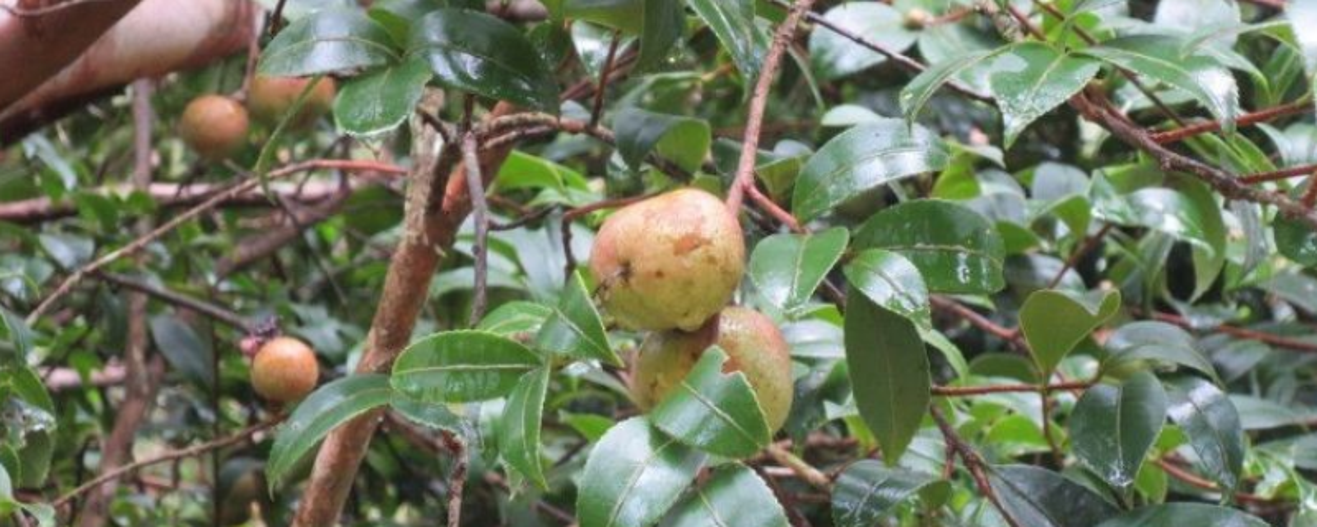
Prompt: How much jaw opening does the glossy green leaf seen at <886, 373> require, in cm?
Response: 2.8 centimetres

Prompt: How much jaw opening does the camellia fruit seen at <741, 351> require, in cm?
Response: 5.3 centimetres

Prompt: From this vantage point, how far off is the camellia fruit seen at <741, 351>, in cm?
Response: 72.7 centimetres

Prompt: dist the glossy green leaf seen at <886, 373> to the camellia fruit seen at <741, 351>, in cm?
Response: 7.3 centimetres

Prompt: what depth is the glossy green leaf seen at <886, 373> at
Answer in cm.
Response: 77.6 centimetres

